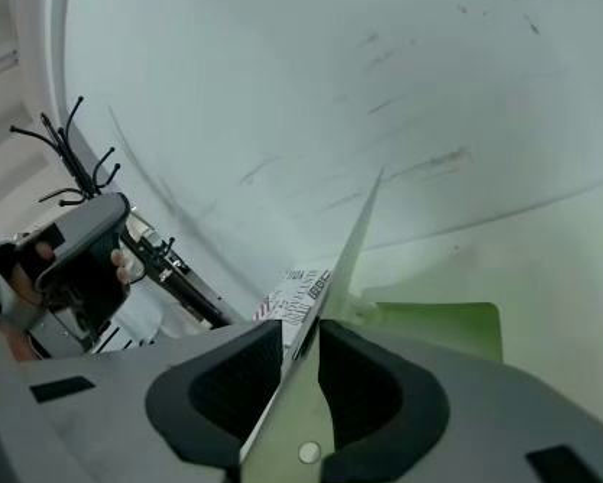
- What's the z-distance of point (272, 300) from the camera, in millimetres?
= 521
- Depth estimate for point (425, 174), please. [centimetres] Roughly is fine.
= 32
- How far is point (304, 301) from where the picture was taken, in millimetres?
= 439
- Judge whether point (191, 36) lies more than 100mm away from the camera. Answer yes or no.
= yes
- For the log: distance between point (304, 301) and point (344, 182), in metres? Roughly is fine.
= 0.25
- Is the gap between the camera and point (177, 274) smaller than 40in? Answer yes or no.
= yes
